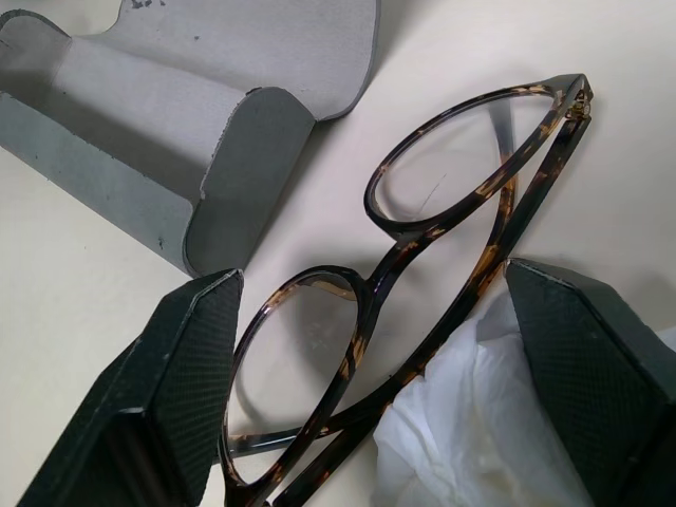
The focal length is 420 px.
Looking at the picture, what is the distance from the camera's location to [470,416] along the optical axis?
83mm

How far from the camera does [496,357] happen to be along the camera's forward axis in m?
0.090

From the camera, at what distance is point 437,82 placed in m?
0.135

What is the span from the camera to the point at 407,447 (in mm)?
89

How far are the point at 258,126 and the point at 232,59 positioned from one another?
0.066 meters

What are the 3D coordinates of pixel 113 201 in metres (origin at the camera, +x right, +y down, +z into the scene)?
(-0.064, -0.014, 0.118)

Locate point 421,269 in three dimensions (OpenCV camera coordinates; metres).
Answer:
(0.024, 0.005, 0.114)

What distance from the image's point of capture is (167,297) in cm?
7.5

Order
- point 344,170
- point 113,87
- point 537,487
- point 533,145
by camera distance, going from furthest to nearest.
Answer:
point 113,87 → point 344,170 → point 533,145 → point 537,487

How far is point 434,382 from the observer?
9.3 centimetres

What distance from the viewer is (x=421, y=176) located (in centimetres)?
12.4

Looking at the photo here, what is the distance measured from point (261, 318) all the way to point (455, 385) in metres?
0.059

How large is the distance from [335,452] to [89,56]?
0.646 ft

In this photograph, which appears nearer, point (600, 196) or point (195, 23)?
point (600, 196)

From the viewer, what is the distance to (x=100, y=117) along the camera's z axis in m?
0.170

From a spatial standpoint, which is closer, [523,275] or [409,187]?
[523,275]

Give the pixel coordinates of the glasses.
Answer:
(423, 297)

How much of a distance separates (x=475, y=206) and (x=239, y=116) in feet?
0.213

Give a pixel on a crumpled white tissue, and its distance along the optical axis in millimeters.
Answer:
[475, 445], 80 millimeters
